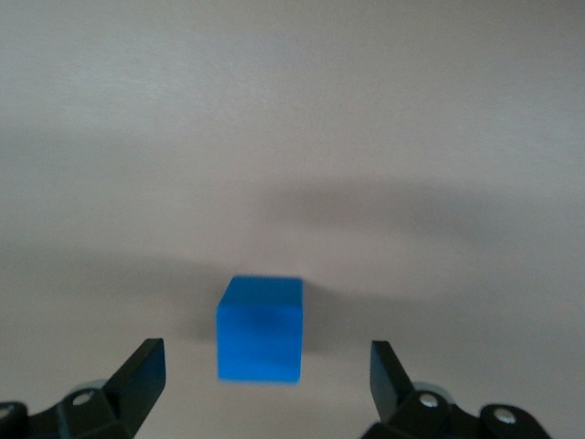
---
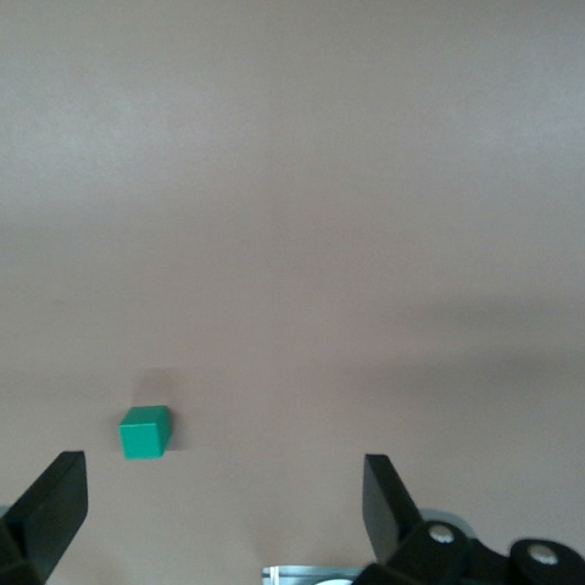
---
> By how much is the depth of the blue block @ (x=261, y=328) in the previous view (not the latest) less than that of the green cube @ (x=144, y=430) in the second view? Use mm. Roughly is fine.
380 millimetres
